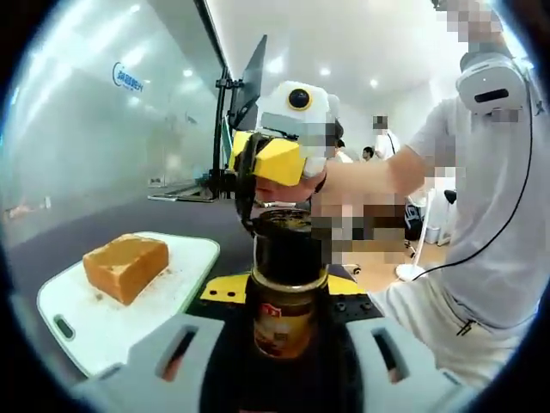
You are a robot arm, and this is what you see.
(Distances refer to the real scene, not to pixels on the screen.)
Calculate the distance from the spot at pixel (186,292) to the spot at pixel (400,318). around 392 millimetres
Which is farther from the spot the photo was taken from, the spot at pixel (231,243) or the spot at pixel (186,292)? the spot at pixel (231,243)
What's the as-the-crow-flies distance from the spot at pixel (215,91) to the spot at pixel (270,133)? around 2119 millimetres
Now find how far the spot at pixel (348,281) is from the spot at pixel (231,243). around 245 millimetres
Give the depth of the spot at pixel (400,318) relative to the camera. around 254 millimetres
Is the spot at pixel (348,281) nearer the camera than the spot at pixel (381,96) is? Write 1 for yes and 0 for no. 1
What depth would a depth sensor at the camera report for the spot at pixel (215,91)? around 1770 millimetres
